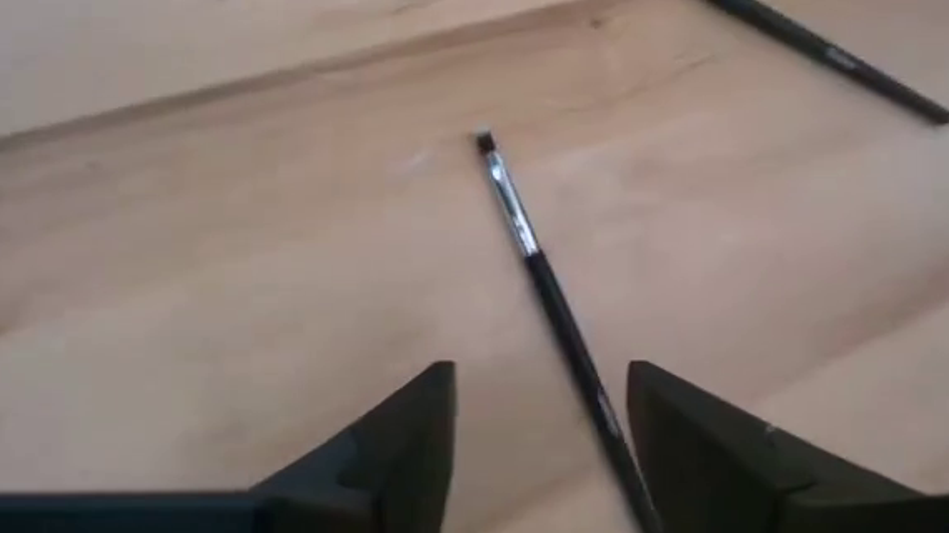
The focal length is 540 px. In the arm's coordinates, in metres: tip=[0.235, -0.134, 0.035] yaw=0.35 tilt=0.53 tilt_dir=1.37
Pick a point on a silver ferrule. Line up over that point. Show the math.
Silver ferrule: pixel (515, 214)
Going straight down, the gripper lands at: (486, 377)
Gap right in the picture ≈ 0.009 m
Gap up in the picture ≈ 0.047 m
Picture right, in the arm's axes = (cos(yaw), sin(yaw)) = (cos(0.35), sin(0.35)) = (0.939, 0.343)
Picture up, in the arm's axes = (-sin(yaw), cos(yaw)) = (-0.343, 0.939)
Move = gap right × picture right + gap up × picture up = 0.009 × (0.939, 0.343) + 0.047 × (-0.343, 0.939) = (-0.008, 0.047) m
Target = tip + move = (0.235, -0.134) + (-0.008, 0.047) = (0.227, -0.087) m
Length of the move = √((-0.008)² + 0.047²) = 0.048 m
Lined up already (within 0.02 m)? 0.048 ≥ 0.02, so no
